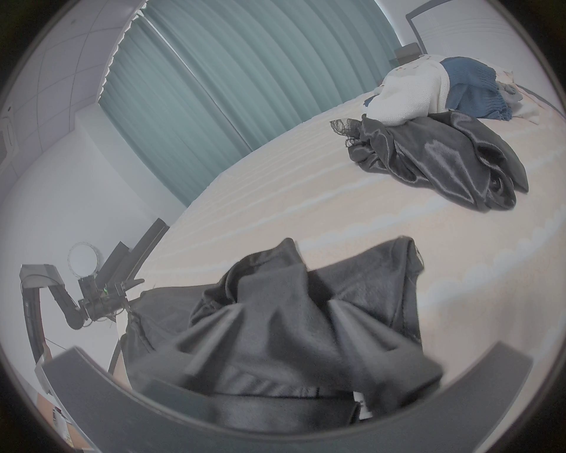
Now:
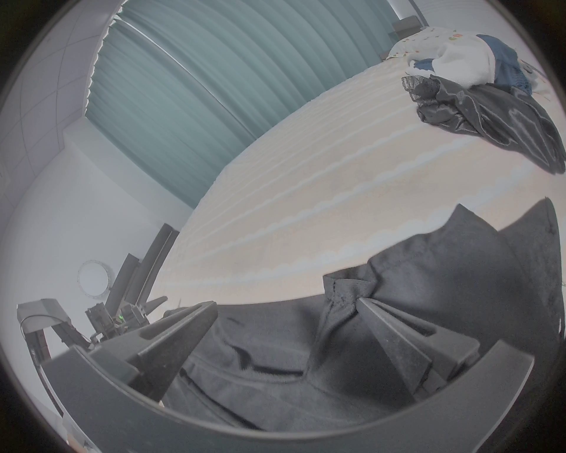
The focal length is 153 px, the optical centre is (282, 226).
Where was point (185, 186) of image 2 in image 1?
[183, 185]
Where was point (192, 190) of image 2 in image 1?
[190, 191]
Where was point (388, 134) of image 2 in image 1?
[317, 171]
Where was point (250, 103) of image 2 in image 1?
[251, 117]
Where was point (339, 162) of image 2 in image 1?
[275, 192]
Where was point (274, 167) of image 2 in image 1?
[244, 186]
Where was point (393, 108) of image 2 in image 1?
[340, 144]
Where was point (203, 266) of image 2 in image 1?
[176, 259]
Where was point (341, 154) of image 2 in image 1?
[281, 185]
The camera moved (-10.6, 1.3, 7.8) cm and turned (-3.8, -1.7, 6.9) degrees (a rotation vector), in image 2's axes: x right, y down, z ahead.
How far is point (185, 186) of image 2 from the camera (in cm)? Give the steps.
Same point in image 1: (183, 185)
Lens distortion: too large to triangulate
Estimated depth ≈ 194.5 cm
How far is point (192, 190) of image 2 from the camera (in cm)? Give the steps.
Same point in image 1: (190, 191)
Lens distortion: too large to triangulate
Estimated depth ≈ 201.8 cm
